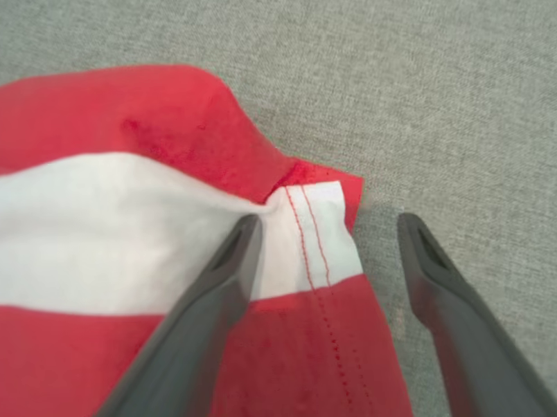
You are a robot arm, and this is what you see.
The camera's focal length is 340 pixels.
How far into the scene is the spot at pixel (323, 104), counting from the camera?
About 12.5 centimetres from the camera.
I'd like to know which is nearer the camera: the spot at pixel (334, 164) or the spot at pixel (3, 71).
Pretty sure it's the spot at pixel (334, 164).
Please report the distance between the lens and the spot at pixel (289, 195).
Roughly 11.1 centimetres.
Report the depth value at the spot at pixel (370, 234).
It's roughly 11.8 centimetres from the lens.
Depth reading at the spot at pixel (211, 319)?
Around 7.4 centimetres.
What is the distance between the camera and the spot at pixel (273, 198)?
11.0 centimetres.
